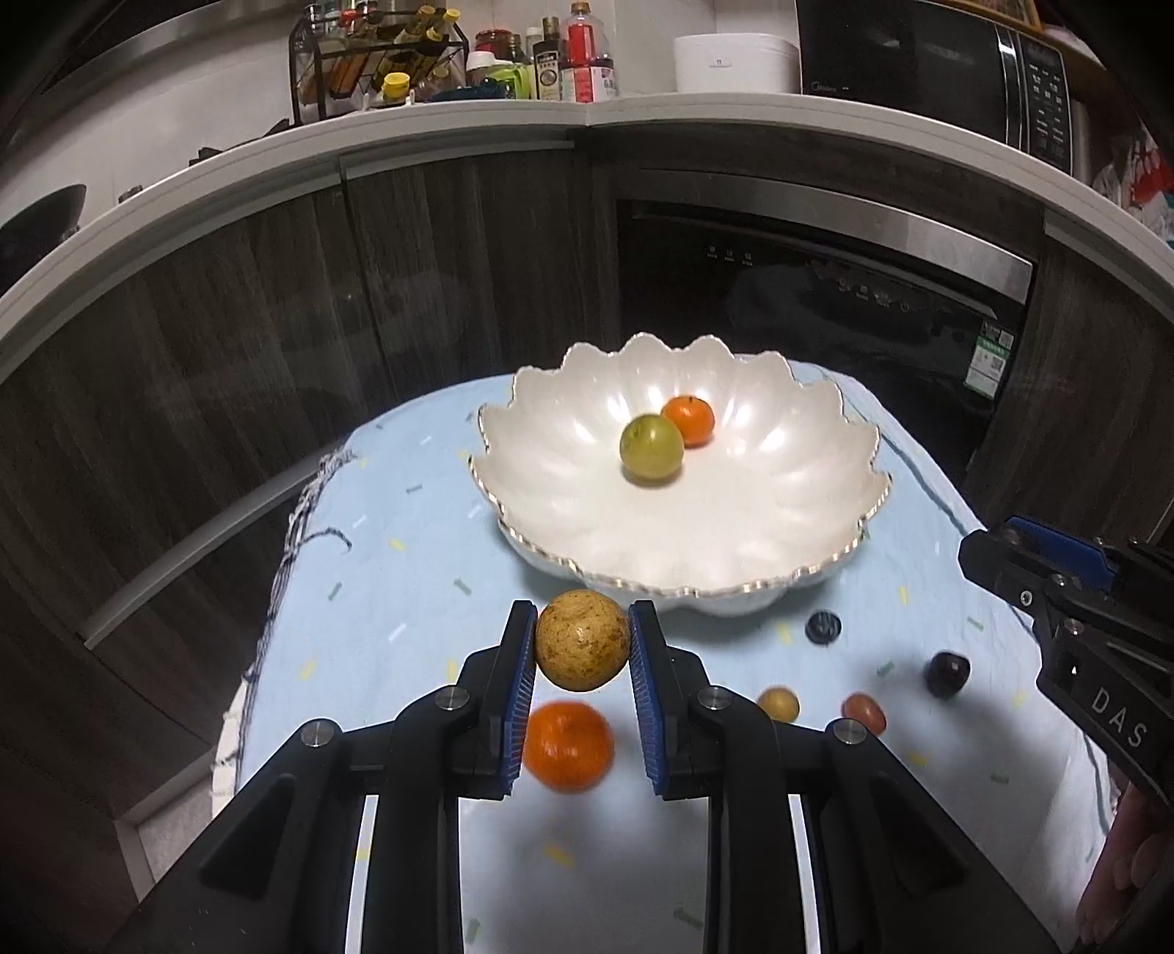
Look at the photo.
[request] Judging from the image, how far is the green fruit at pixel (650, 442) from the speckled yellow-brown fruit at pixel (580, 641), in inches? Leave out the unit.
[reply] 8.9
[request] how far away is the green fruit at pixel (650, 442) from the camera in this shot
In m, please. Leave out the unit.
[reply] 0.314
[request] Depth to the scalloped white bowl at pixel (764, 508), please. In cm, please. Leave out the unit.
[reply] 31.1
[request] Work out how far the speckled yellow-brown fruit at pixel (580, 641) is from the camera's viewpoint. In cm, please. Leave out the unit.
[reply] 10.7
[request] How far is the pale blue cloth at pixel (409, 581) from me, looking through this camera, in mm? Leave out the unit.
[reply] 287
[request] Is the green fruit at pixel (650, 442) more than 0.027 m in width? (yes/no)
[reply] yes
